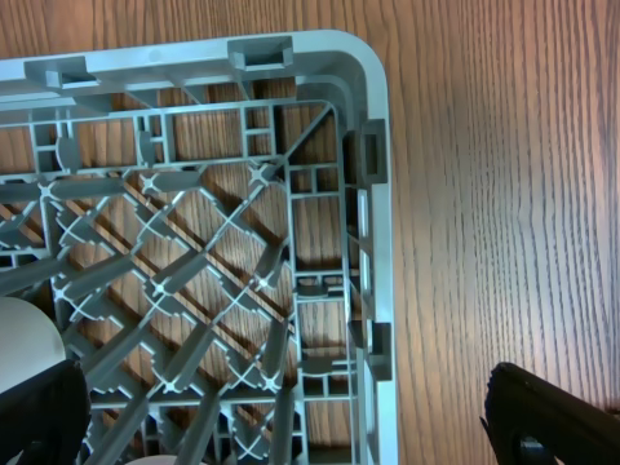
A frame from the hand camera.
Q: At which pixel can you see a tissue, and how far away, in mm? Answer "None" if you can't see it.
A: None
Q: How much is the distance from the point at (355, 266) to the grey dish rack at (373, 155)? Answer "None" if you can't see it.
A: They're about 109 mm apart.
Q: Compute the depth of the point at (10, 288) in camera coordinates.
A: Looks like 267 mm.
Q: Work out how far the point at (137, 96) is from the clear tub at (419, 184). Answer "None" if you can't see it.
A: None
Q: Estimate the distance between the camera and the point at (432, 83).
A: 289 mm.
